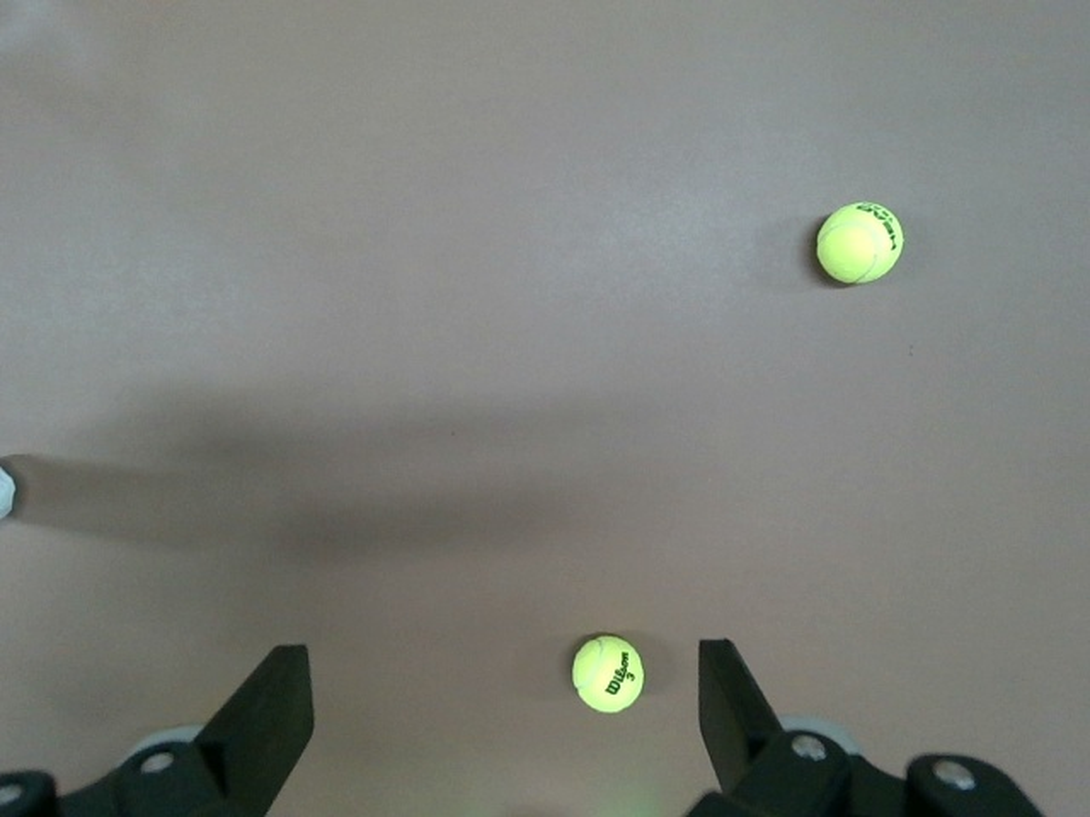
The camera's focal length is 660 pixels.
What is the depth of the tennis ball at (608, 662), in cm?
59.1
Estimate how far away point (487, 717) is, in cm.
69.4
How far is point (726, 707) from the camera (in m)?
0.126
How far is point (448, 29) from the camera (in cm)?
58.8
